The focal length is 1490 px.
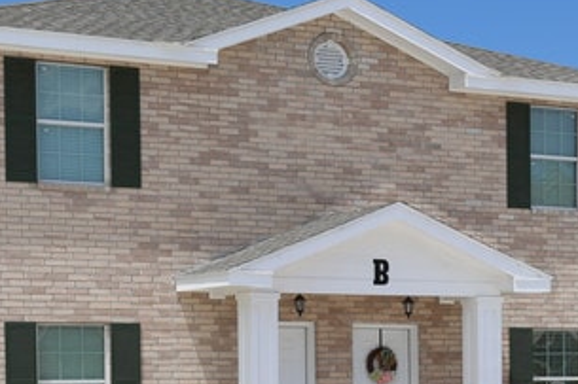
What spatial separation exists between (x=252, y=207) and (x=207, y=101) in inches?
61.4

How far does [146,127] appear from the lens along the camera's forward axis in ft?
63.5

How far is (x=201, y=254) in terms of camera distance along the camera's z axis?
19.6m

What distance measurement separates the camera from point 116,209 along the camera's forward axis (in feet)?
62.6

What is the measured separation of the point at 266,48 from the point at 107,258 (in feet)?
12.1

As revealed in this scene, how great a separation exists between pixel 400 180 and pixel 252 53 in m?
2.91

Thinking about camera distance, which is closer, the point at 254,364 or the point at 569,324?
the point at 254,364

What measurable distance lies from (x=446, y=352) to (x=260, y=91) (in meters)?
4.68

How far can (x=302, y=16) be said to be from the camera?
2035 centimetres

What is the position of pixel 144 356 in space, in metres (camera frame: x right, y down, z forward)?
(-1.84, 2.11, 19.05)

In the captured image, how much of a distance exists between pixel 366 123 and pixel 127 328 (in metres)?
4.65

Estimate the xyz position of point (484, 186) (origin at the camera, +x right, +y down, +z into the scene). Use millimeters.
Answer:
(2862, -84, 21908)

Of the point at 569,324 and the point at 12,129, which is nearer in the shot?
the point at 12,129

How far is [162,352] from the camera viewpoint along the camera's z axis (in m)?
19.2

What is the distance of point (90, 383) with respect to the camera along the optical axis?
740 inches

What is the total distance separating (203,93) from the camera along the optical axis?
19.8 meters

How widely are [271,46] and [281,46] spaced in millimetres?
152

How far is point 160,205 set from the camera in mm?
19383

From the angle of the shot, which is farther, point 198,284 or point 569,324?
point 569,324

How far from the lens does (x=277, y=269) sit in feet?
60.5

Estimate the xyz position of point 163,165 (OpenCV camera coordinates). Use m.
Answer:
(-1.63, -0.35, 19.44)
